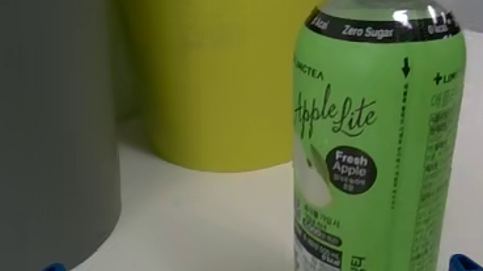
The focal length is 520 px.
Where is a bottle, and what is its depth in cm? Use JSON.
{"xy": [380, 194], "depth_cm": 18.6}
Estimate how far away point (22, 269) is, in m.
0.280
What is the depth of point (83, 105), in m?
0.279
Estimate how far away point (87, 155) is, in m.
0.292
